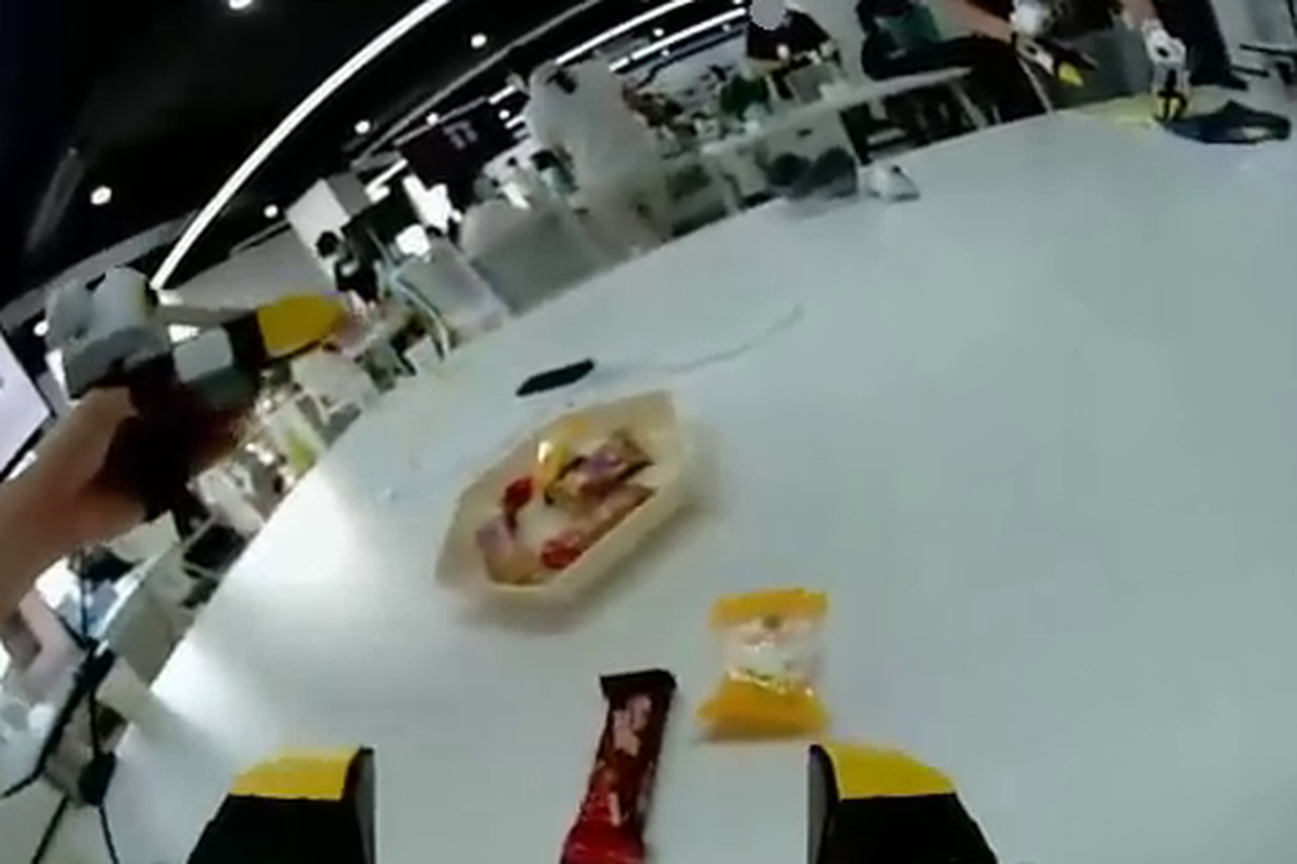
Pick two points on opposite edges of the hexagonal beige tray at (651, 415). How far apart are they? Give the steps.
Physical size ≈ 20.0 cm
Edge pixels: (465, 592), (675, 413)
Size in the image = √((675 - 465)² + (592 - 413)²) = 276 px
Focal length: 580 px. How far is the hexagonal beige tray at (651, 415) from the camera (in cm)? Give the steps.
Distance = focal length · physical size / size in the image = 580 · 20.0 / 276 = 42.0 cm
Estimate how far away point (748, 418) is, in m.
0.401
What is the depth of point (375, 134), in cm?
448.9
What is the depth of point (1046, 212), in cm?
39.9
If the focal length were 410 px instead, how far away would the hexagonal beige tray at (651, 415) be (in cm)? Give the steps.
Distance = focal length · physical size / size in the image = 410 · 20.0 / 276 = 29.7 cm
